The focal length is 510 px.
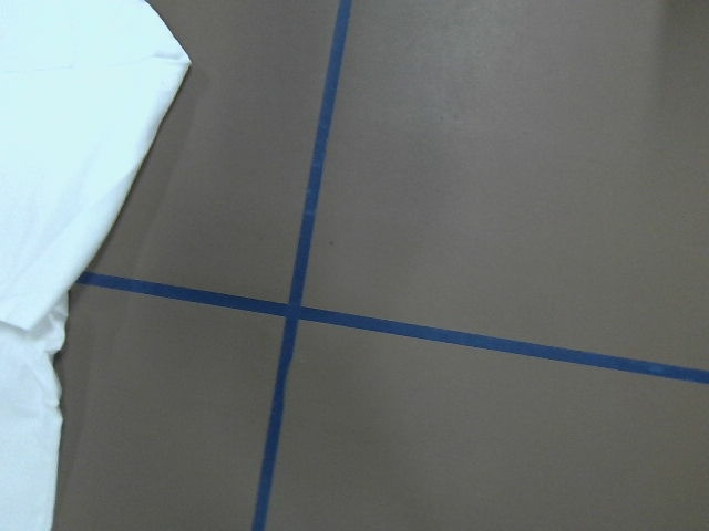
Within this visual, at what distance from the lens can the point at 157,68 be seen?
402mm

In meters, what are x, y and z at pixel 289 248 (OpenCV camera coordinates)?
(-0.051, -0.012, 0.397)

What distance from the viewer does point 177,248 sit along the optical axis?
398 millimetres

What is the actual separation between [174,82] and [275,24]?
9.1cm

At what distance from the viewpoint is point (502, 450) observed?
389 millimetres

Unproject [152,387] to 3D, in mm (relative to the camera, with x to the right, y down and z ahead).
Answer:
(-157, 95, 394)

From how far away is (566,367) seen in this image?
0.391 meters

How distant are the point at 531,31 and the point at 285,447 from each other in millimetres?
375

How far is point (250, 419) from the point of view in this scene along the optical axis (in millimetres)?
392

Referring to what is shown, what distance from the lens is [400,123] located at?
1.309ft

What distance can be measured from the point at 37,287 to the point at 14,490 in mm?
159

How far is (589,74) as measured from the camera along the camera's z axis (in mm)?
398

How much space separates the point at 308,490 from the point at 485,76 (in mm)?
347

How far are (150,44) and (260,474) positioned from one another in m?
0.346

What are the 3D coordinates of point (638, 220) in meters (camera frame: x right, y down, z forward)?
(0.218, -0.033, 0.394)

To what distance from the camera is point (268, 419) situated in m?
0.392

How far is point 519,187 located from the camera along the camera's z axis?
396 mm

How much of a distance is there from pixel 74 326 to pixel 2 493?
138mm
